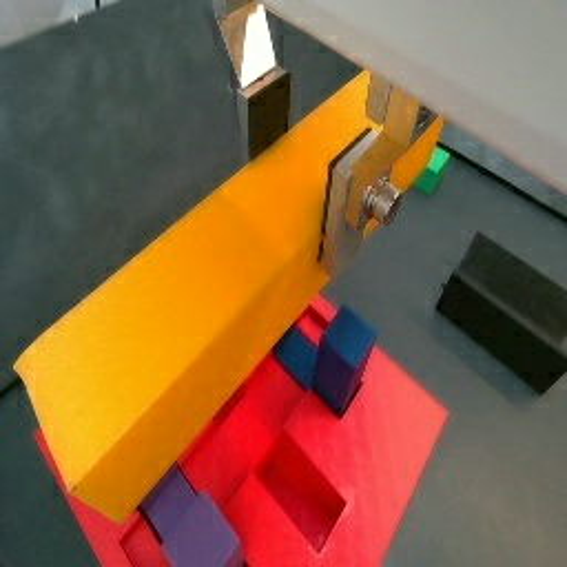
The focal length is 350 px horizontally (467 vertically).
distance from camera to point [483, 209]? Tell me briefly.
Looks like 19.0 inches.

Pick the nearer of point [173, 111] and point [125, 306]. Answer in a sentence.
The closer one is point [125, 306].

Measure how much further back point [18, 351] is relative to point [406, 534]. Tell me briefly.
1.8 inches behind.

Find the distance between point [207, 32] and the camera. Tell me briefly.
Roughly 17.6 inches from the viewpoint.

